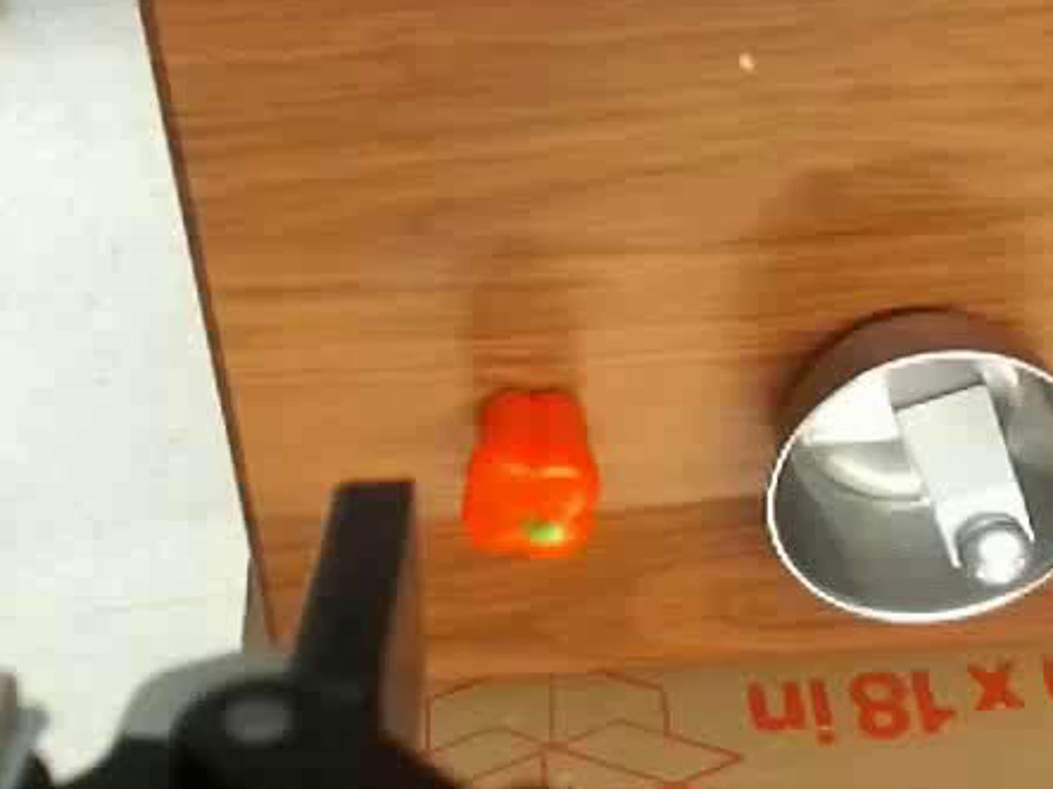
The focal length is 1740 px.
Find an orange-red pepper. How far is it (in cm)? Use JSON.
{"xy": [528, 495], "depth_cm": 58.8}
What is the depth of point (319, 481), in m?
0.66
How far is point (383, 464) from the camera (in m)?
0.66
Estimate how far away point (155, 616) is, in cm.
168.1
